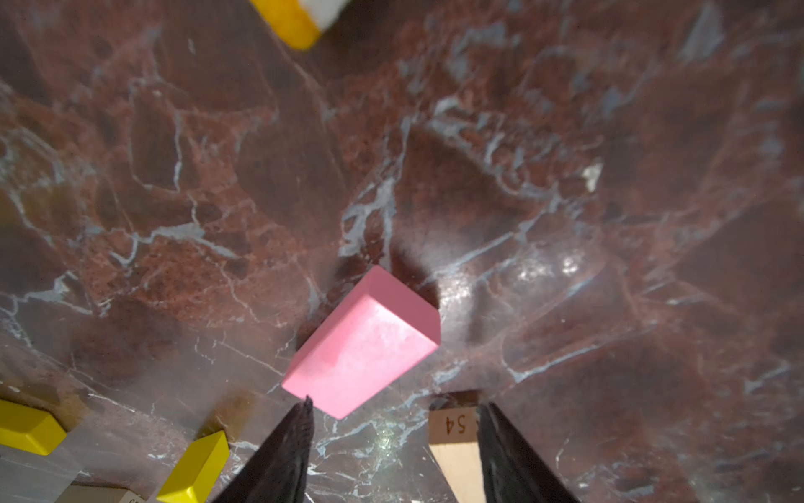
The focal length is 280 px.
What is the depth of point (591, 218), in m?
0.077
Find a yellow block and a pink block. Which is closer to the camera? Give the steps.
Yellow block: pixel (197, 472), depth ≈ 15.2 cm
Pink block: pixel (378, 334), depth ≈ 8.8 cm
Depths: 8.8 < 15.2
Closer to the camera: pink block
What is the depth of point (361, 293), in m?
0.085
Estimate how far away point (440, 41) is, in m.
0.062
